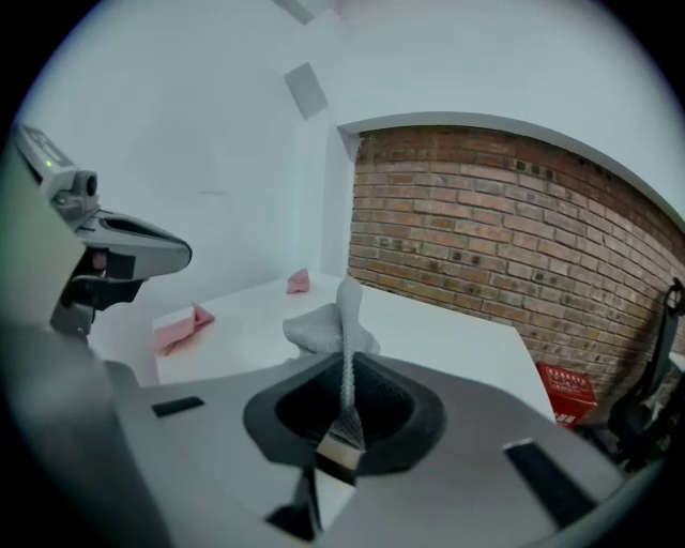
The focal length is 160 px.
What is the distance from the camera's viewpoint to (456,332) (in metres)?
0.341

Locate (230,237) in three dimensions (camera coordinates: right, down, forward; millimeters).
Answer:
(-403, -126, 481)

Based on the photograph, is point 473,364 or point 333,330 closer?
point 333,330

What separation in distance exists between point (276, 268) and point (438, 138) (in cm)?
89.7

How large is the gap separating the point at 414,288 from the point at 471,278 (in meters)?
0.246

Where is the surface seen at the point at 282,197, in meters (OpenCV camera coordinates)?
(-0.274, -0.321, 0.617)

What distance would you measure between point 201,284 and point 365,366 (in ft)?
1.943

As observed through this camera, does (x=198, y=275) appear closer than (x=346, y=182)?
Yes

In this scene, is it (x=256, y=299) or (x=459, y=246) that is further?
(x=459, y=246)

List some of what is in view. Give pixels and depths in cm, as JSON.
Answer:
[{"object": "cloth", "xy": [346, 320], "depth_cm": 11.2}]

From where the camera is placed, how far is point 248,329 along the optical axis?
30.5 cm

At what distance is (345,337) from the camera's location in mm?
105

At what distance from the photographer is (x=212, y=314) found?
0.328 meters

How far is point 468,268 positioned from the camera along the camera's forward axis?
562 millimetres

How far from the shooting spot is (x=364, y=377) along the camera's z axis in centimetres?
8.6

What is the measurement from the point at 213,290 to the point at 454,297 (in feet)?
3.058

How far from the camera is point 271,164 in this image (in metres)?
0.530

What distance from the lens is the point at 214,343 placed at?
9.67 inches
